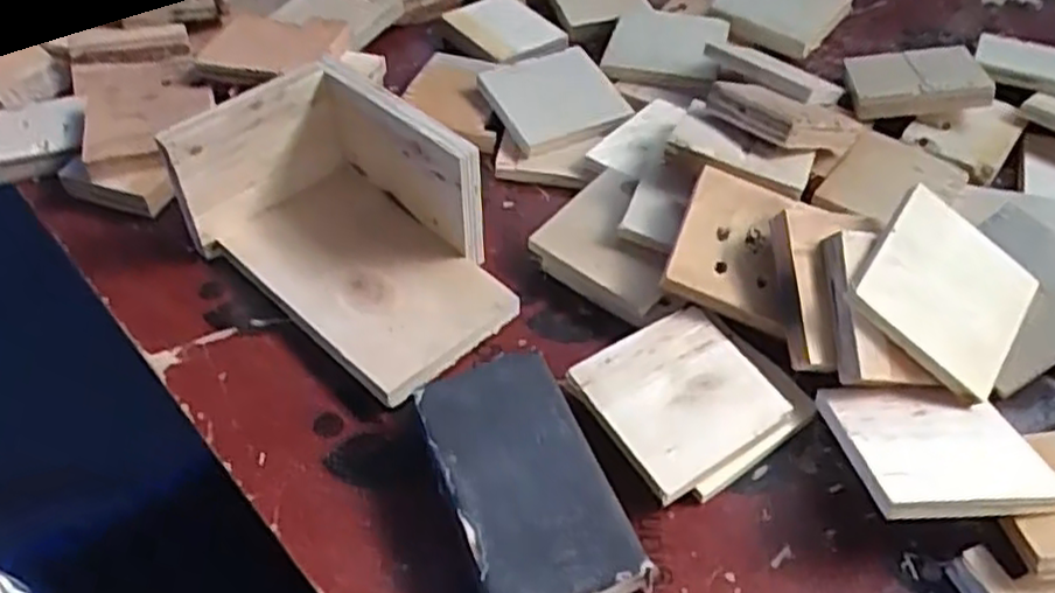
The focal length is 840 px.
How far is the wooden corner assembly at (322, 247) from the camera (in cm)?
49.8
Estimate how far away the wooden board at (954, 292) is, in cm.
46.6
